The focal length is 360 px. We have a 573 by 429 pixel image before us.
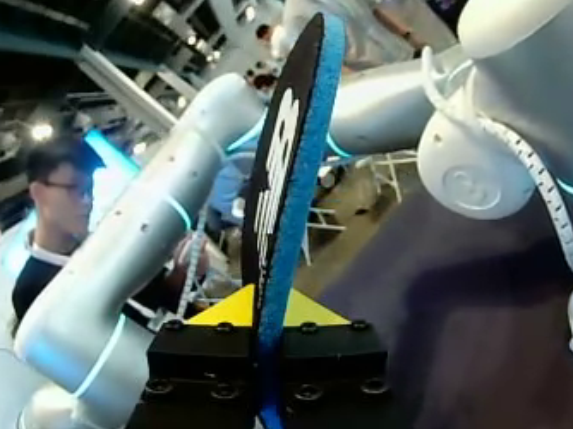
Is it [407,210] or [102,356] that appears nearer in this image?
[102,356]

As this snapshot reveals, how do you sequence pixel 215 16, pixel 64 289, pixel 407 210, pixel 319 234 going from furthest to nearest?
pixel 215 16, pixel 319 234, pixel 407 210, pixel 64 289

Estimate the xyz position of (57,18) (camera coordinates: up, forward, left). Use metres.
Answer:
(2.917, 4.173, 3.591)

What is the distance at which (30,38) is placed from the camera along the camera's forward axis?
3.720 m

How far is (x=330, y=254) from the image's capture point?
2.880 meters

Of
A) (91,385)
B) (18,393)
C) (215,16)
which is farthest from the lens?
(215,16)

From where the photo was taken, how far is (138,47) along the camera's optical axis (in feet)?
21.292

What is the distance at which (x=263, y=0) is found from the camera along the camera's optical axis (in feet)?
20.268

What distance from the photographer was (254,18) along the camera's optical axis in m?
6.371

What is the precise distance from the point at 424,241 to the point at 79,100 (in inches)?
282.81

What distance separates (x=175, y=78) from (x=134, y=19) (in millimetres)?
1533

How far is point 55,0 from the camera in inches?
154.62

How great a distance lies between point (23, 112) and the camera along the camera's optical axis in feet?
16.512

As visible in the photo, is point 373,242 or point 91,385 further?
point 373,242

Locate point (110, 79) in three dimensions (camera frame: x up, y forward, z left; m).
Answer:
(2.269, 5.461, 3.086)

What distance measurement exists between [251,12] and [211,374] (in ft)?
24.647

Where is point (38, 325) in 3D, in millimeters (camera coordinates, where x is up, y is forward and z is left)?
(-131, 309, 259)

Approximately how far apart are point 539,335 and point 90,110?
24.862ft

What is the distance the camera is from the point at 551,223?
0.501m

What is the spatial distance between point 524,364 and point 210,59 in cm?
751.2

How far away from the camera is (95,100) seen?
20.720 ft

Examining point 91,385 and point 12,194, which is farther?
point 12,194

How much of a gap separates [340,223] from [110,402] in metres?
2.803
